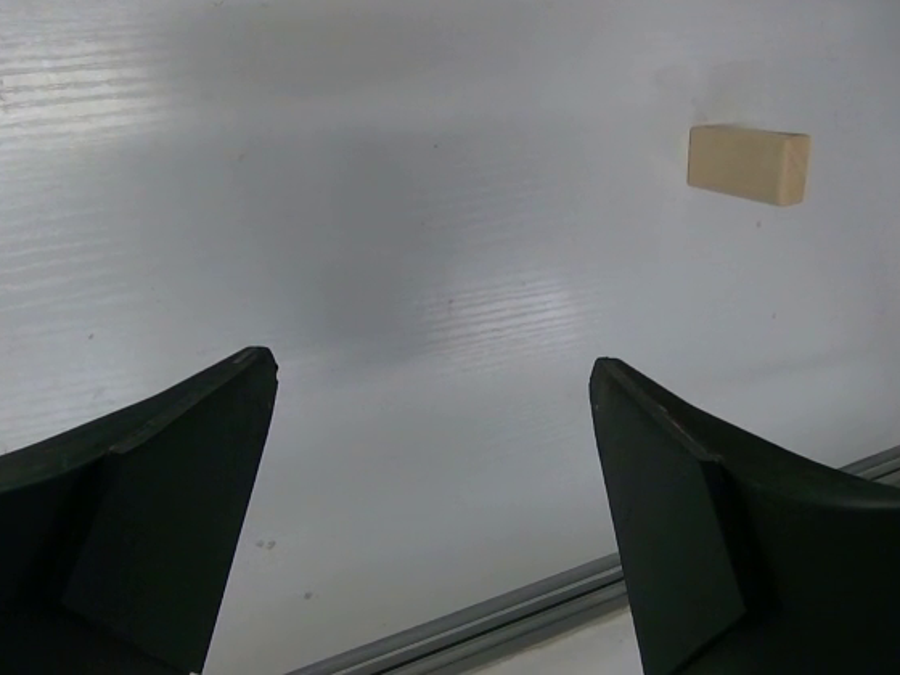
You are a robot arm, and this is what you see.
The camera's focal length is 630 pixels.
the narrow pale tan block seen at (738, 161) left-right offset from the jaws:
right: 136 millimeters
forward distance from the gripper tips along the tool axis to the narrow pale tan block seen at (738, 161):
151 millimeters
